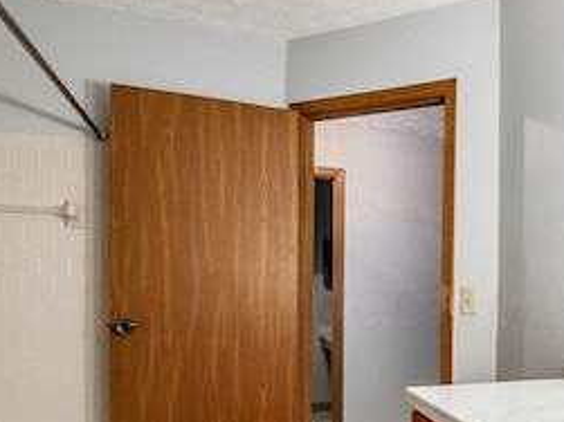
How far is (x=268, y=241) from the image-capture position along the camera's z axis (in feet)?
8.34

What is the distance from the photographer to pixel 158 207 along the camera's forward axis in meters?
2.50

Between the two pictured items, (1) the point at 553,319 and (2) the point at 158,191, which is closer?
(1) the point at 553,319

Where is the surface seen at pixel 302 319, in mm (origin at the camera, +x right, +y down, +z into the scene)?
(106, 497, 2561)

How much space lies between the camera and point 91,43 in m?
2.82

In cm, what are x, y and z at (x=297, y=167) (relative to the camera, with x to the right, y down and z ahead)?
(10, -18, 267)

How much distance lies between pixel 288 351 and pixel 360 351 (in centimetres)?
140

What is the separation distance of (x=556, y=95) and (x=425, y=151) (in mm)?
2353

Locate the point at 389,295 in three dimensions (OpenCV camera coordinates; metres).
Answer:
(0.76, 0.59, 3.86)

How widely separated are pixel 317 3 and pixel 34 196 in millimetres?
1366

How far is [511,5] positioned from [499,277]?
1.02 metres

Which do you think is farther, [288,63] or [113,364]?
[288,63]

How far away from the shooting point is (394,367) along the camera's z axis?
3761 mm

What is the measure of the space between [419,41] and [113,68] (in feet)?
4.24

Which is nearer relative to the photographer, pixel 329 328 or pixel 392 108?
pixel 392 108

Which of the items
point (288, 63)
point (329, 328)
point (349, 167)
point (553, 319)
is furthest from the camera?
point (329, 328)

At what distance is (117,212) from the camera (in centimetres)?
247

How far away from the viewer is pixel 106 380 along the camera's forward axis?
2540 mm

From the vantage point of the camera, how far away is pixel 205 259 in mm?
2494

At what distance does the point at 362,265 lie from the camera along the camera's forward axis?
12.7 feet

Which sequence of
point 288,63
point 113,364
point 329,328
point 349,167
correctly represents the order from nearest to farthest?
point 113,364, point 288,63, point 349,167, point 329,328

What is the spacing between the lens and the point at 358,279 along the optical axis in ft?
12.6

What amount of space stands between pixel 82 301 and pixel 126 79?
960mm
